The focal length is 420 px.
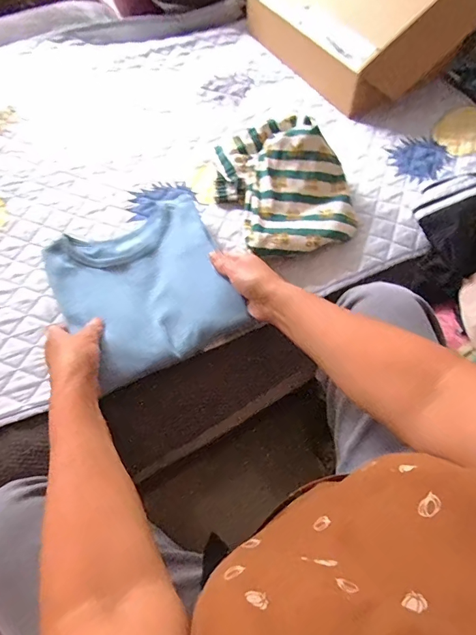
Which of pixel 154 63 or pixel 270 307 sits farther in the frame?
pixel 154 63

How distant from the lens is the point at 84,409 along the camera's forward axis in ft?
1.37

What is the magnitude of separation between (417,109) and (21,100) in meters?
0.76

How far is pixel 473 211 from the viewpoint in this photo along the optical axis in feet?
2.11

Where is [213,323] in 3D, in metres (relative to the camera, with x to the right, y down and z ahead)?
(-0.032, 0.008, 0.544)

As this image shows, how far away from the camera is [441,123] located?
774mm

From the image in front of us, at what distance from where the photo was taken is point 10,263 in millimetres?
635

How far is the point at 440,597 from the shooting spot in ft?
0.72

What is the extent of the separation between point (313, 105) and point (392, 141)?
17.1 cm

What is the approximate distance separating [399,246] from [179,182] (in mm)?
377

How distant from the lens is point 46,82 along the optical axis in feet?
2.80

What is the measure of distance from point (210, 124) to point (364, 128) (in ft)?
0.93

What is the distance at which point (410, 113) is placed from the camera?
2.582 ft

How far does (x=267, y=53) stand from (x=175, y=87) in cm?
21.9

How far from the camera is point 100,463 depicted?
1.260 feet

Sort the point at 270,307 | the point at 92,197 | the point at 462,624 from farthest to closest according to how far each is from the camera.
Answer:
the point at 92,197 → the point at 270,307 → the point at 462,624

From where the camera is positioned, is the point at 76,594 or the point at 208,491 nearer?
the point at 76,594

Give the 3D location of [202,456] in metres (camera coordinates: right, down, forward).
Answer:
(-0.050, 0.195, 0.590)

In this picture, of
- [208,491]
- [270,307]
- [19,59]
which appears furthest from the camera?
[19,59]

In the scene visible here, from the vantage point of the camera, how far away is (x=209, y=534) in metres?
0.56

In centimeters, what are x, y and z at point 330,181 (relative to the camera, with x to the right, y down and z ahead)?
(14.0, -20.6, 63.6)

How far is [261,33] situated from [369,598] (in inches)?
40.19

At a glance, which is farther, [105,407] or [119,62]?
[119,62]
